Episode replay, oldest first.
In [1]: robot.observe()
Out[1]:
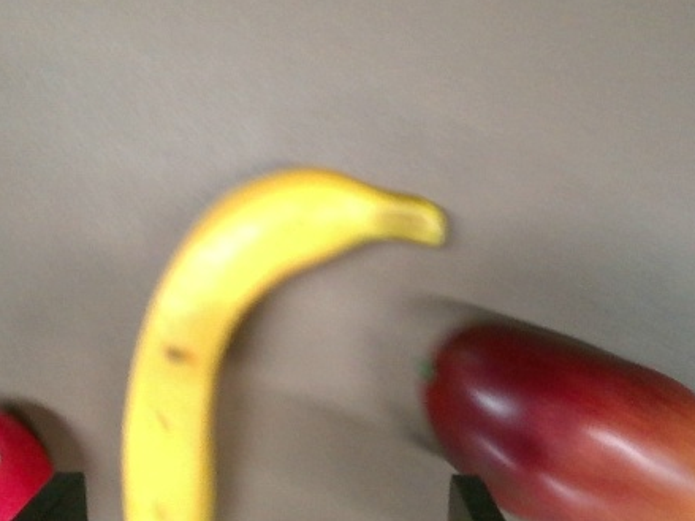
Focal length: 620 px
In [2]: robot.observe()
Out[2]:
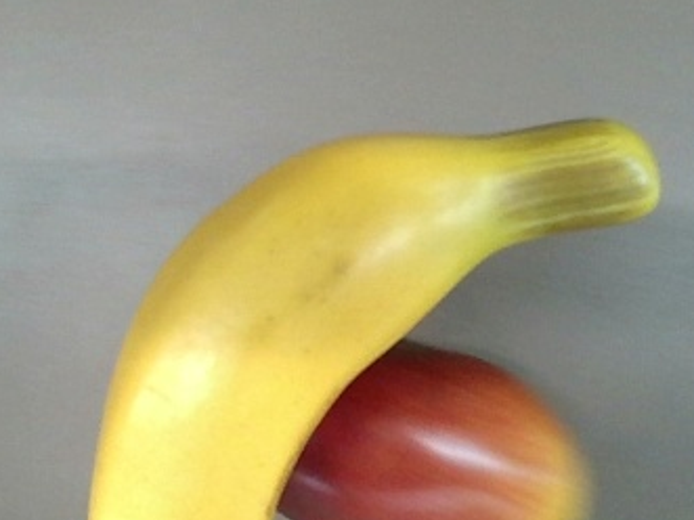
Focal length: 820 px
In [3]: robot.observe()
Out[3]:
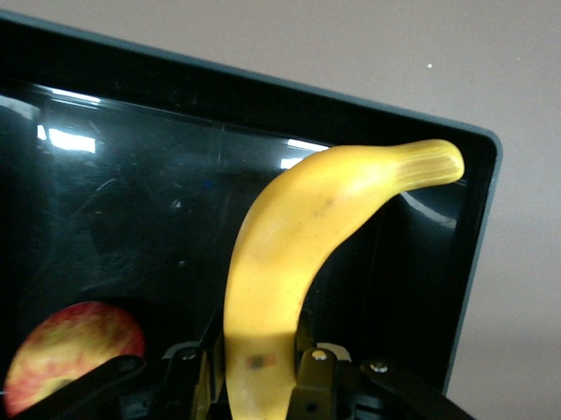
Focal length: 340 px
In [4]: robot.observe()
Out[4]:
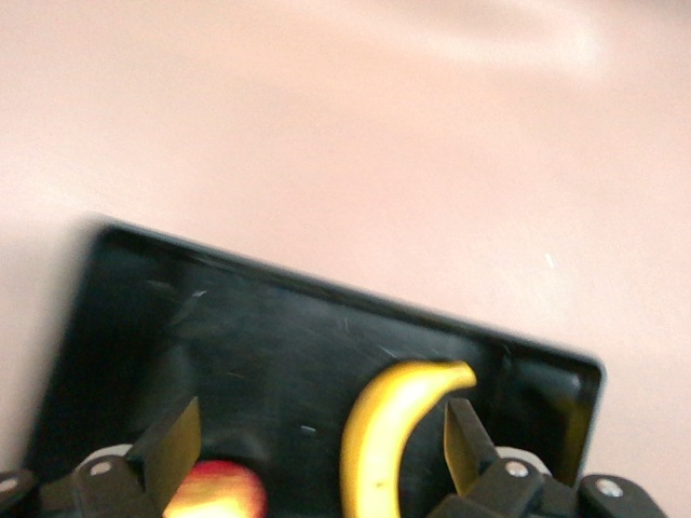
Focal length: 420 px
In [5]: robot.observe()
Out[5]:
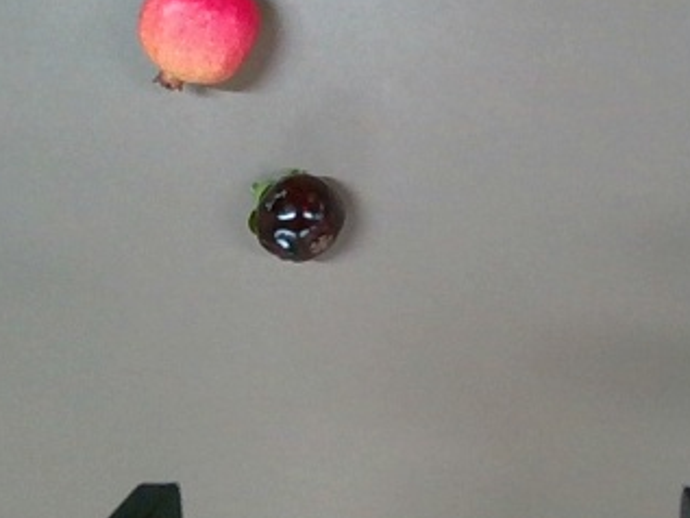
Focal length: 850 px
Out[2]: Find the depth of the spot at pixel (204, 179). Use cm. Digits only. 28.7
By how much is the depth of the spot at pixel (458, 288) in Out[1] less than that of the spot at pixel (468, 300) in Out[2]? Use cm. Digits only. 4.5
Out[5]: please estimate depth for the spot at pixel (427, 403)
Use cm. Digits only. 63.8
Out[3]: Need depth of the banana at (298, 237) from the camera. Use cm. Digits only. 13.2
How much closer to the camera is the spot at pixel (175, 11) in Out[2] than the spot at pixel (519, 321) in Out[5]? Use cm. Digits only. 32.8
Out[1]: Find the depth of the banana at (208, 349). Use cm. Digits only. 22.9
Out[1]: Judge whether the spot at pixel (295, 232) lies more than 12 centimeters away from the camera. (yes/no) Yes.
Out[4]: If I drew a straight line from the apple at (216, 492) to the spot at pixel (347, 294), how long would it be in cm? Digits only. 15.9
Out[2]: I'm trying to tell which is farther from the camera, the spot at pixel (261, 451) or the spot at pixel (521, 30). spot at pixel (521, 30)
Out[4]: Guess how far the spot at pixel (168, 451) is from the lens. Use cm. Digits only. 12.5
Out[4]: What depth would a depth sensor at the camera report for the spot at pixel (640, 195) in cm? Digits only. 37.2
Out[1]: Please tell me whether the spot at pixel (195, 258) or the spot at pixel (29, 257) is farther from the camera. spot at pixel (29, 257)
